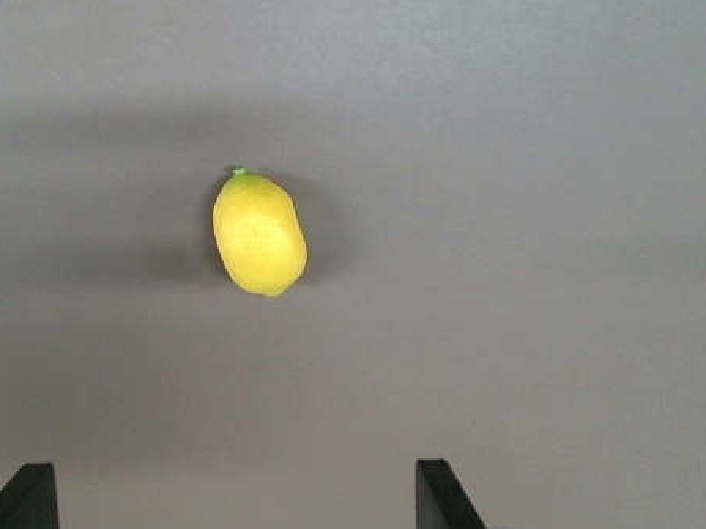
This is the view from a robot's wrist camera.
**Question:** Would a 2.8 inches slot accommodate the lemon at (259, 232) widthwise? Reply YES or NO.
**Answer:** YES.

**Question:** From end to end, how long is the lemon at (259, 232)?
**Answer:** Around 3.7 inches.

